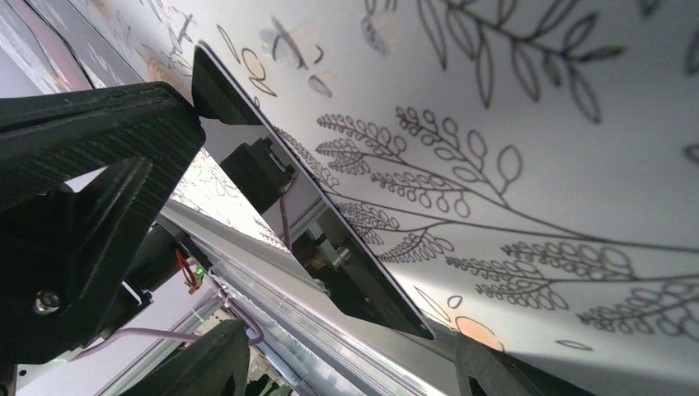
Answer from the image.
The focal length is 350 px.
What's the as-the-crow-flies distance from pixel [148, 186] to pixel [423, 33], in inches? 3.4 in
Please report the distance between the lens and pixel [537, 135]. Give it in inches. 1.4 in
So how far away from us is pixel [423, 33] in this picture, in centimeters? 3.6 cm
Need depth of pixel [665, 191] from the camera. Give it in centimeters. 3.0 cm
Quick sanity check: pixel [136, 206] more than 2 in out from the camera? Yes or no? Yes
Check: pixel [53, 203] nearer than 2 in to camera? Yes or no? No
